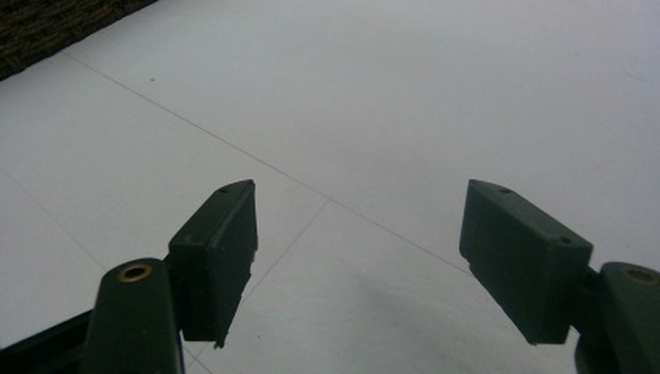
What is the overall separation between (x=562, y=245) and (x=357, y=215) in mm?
107

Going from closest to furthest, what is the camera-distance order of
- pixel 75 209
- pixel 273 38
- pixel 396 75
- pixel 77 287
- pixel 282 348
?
pixel 282 348, pixel 77 287, pixel 75 209, pixel 396 75, pixel 273 38

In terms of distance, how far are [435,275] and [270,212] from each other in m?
0.085

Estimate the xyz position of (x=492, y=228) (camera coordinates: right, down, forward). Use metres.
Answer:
(0.042, 0.010, 0.087)

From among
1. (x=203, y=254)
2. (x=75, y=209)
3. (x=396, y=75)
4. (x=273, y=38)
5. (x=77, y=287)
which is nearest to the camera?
(x=203, y=254)

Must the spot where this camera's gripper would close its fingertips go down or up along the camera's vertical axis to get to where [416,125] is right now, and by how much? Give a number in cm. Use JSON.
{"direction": "up", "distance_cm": 4.6}

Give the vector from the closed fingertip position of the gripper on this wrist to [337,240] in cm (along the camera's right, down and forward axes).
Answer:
(-0.5, 1.7, 4.9)

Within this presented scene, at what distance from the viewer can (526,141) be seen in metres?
0.188

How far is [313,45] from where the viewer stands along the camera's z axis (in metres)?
0.263

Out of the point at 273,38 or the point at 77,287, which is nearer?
the point at 77,287

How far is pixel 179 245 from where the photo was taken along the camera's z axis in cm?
6.7

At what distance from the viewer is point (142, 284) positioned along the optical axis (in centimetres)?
6.3

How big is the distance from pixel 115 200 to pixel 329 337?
5.52 inches

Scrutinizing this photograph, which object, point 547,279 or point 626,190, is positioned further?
point 626,190

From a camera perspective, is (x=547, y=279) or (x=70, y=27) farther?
(x=70, y=27)

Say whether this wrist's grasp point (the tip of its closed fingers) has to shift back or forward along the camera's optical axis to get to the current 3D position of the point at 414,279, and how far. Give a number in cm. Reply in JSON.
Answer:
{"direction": "forward", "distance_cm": 3.4}

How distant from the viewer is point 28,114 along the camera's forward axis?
24.0 centimetres

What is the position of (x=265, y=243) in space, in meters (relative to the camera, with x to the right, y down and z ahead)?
(-0.030, 0.027, 0.163)

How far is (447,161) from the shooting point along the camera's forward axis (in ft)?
0.605

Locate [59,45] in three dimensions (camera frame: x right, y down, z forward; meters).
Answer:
(-0.229, -0.121, 0.286)

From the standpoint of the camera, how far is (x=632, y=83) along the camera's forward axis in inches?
8.18

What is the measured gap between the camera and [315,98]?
0.225 metres

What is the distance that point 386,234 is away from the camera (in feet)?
0.527

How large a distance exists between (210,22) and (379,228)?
0.250 metres

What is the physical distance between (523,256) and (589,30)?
26.0 centimetres

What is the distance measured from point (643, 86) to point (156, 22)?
0.375m

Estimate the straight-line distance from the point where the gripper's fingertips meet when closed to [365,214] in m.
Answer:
0.057
